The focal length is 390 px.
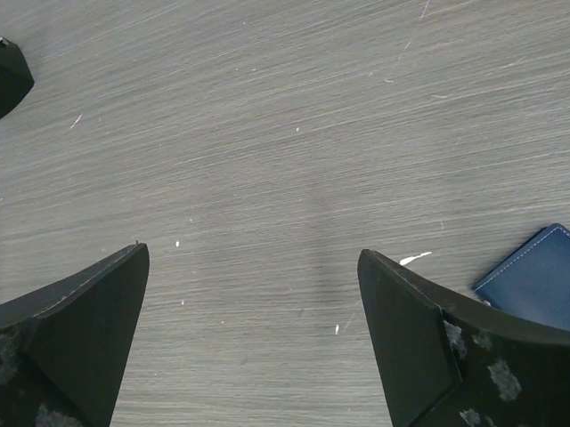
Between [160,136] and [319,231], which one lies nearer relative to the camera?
[319,231]

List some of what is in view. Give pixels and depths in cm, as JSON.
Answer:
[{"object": "card holder", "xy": [567, 280], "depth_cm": 28.2}]

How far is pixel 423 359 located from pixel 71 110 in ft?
1.77

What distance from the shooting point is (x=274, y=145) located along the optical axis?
39.2 centimetres

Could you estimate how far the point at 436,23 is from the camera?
14.39 inches

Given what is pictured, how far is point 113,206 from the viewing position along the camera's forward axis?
44.1 centimetres

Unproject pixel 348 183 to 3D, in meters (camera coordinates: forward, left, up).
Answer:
(0.360, -0.058, 0.027)

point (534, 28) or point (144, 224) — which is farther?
point (144, 224)

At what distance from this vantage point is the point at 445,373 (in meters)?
0.08

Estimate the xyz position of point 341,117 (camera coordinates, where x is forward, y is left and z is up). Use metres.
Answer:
(0.376, -0.054, 0.092)

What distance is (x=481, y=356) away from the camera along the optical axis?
0.07 m

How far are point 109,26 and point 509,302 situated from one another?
554 millimetres

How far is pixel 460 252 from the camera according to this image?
0.32 m

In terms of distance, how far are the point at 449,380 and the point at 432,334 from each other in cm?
1.0

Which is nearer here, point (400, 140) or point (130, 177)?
point (400, 140)

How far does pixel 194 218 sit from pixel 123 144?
14.4cm

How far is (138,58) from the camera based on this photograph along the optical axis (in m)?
0.47

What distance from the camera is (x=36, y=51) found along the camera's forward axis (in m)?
0.55
